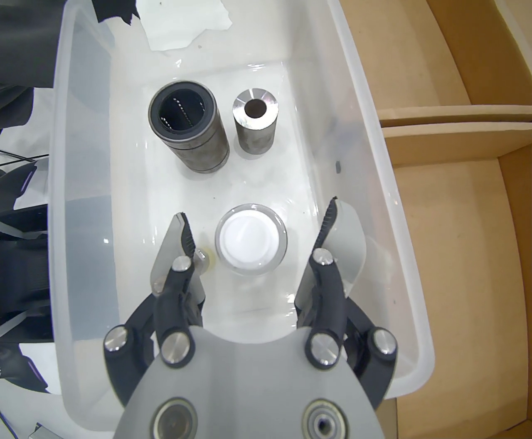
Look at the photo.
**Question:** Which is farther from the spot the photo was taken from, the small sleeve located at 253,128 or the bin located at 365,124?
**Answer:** Between the small sleeve located at 253,128 and the bin located at 365,124, the greater distance from the camera belongs to the small sleeve.

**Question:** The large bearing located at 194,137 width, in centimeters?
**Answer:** The real-world width of the large bearing located at 194,137 is close to 4.7 cm.

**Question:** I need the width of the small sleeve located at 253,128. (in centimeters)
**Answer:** For the small sleeve located at 253,128, the width is 3.4 cm.

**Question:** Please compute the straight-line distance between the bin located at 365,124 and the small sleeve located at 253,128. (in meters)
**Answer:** The estimated distance from the small sleeve located at 253,128 to the bin located at 365,124 is 0.084 m.

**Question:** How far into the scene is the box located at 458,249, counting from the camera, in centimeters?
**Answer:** The box located at 458,249 is at a depth of 19.2 cm.

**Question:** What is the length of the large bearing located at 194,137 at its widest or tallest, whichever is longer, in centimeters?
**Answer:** The physical length of the large bearing located at 194,137 comes to roughly 7.7 cm.

